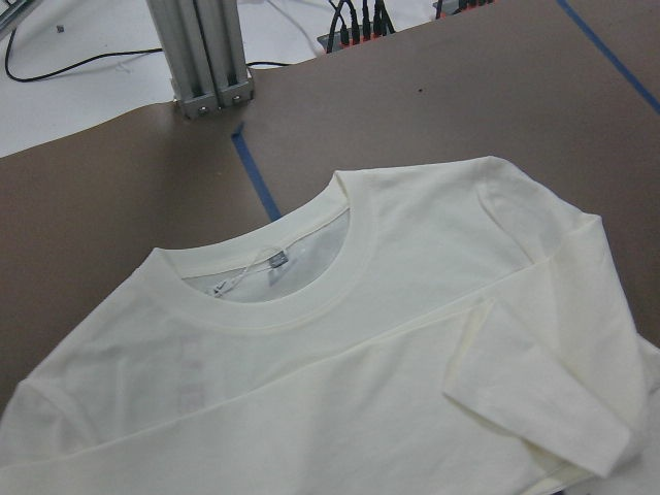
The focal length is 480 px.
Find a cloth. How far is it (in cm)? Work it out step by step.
Location: (420, 334)
Edge pixels: (78, 325), (633, 325)
Span in pixels = 633 − 78 = 555 px
True span ≈ 41.3 cm
Distance from the camera = focal length × true span ÷ span in pixels = 480 × 41.3 ÷ 555 = 35.7 cm
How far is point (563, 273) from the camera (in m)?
0.381
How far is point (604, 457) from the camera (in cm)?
33.2
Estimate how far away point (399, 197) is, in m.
0.415
